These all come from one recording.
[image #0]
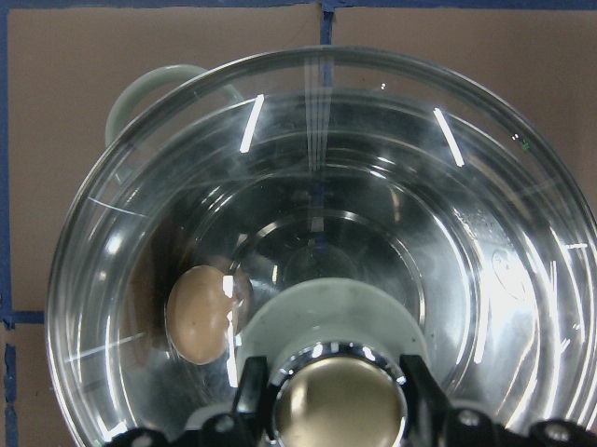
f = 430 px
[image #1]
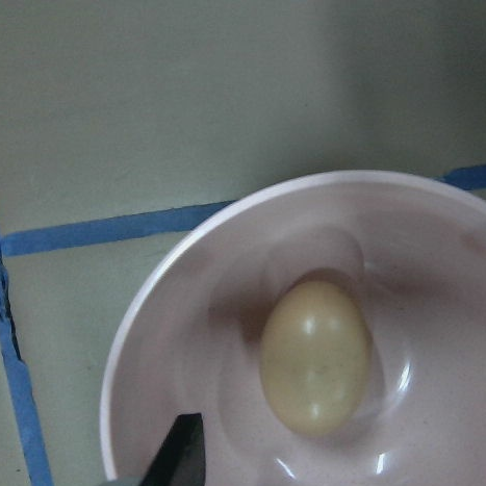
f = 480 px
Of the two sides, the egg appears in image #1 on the right.
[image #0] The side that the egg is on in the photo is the left.
